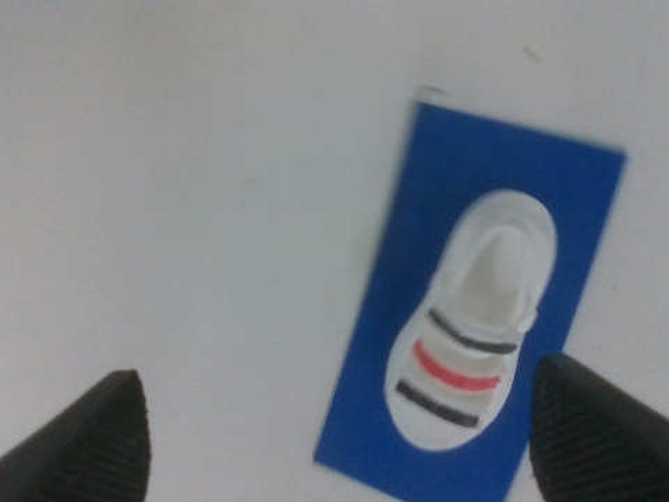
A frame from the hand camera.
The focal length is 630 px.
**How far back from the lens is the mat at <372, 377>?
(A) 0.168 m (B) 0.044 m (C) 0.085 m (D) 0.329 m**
(D)

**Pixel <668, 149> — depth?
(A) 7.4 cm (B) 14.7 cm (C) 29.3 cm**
(C)

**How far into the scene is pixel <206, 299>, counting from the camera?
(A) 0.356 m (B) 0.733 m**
(A)

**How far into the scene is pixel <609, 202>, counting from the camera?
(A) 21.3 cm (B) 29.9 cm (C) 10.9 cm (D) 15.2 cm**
(B)

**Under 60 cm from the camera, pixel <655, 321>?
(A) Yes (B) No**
(A)

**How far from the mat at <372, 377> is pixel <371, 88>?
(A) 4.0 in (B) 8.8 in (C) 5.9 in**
(C)

